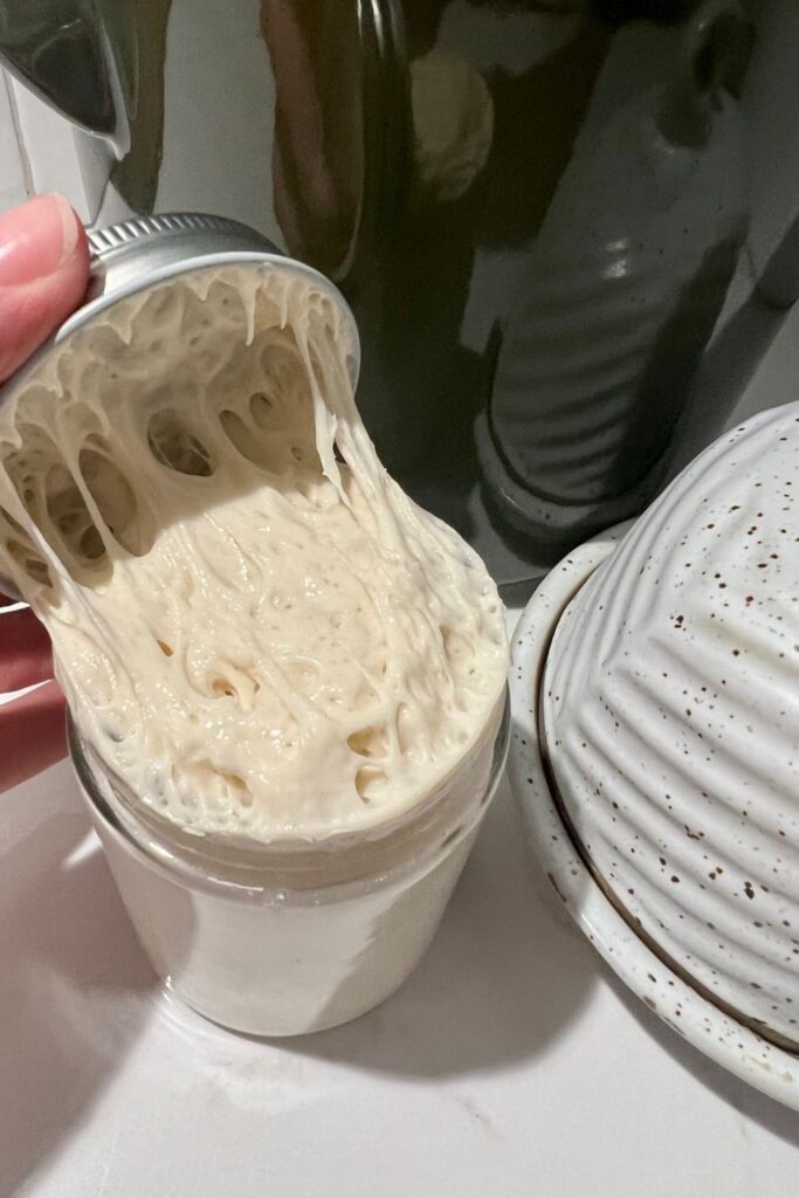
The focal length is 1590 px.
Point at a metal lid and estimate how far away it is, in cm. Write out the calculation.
Position in the image: (179, 255)
Endpoints: (93, 260), (339, 291)
Apparent size = √((339 − 93)² + (291 − 260)²) = 248 px
True size ≈ 5.1 cm
Distance from the camera = focal length × true size / apparent size = 1590 × 5.1 / 248 = 32.7 cm
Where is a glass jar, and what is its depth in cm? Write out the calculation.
Position in the image: (293, 897)
Endpoints: (131, 918), (457, 876)
Apparent size = √((457 − 131)² + (918 − 876)²) = 329 px
True size ≈ 7.8 cm
Distance from the camera = focal length × true size / apparent size = 1590 × 7.8 / 329 = 37.7 cm
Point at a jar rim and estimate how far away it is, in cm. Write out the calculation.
Position in the image: (214, 879)
Endpoints: (100, 825), (473, 828)
Apparent size = √((473 − 100)² + (828 − 825)²) = 373 px
True size ≈ 8.4 cm
Distance from the camera = focal length × true size / apparent size = 1590 × 8.4 / 373 = 35.8 cm
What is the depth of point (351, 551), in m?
0.37
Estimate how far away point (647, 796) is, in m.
0.40
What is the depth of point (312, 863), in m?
0.35
